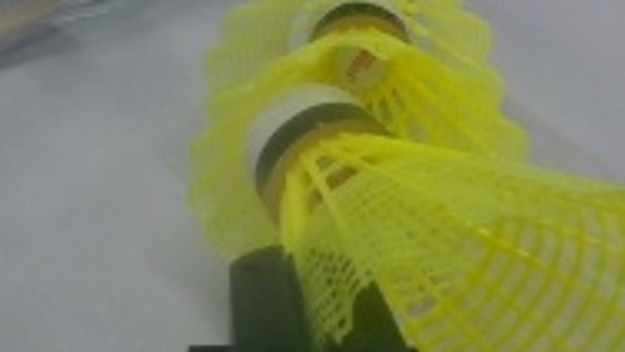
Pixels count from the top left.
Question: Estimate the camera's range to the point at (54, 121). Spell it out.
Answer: two hundred nine millimetres

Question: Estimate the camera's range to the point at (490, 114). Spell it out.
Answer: one hundred forty-seven millimetres

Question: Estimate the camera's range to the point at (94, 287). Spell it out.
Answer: one hundred sixty-seven millimetres

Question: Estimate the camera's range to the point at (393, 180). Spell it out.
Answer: ninety-nine millimetres

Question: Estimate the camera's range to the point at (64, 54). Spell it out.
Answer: two hundred thirty-one millimetres

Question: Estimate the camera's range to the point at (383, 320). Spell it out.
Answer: eighty-two millimetres

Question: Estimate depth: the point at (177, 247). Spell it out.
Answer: one hundred seventy-six millimetres

